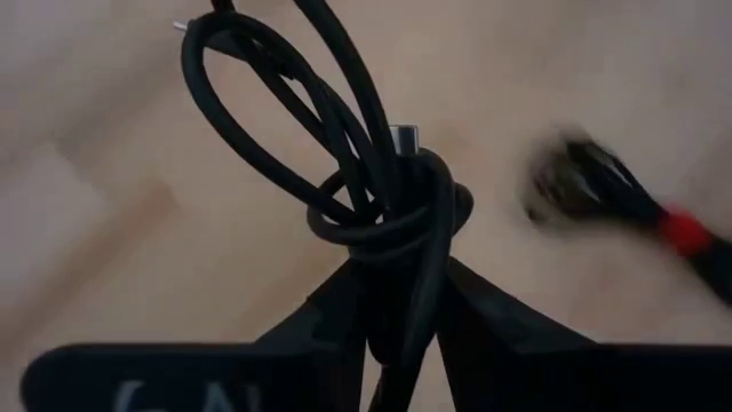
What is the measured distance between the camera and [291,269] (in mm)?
196

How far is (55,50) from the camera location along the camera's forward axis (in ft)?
0.588

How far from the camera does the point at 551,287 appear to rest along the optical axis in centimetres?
22.0

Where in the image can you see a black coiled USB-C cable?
(343, 136)

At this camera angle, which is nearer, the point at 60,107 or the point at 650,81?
the point at 60,107

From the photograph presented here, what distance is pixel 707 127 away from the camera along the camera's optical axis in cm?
24.0

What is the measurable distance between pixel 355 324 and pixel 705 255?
0.262 meters

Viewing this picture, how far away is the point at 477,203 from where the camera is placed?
214 millimetres

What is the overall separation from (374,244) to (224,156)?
0.133 meters

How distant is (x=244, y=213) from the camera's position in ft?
0.632

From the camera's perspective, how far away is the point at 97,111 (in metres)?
0.182

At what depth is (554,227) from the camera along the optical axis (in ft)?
0.725

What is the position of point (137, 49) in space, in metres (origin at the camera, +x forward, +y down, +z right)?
(0.185, -0.081, -0.117)

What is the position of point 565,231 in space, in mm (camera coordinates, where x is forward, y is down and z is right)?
(222, 13, 119)

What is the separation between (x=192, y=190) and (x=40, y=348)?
10.3 centimetres

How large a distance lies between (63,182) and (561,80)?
0.912 ft

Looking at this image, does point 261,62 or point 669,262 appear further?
point 669,262
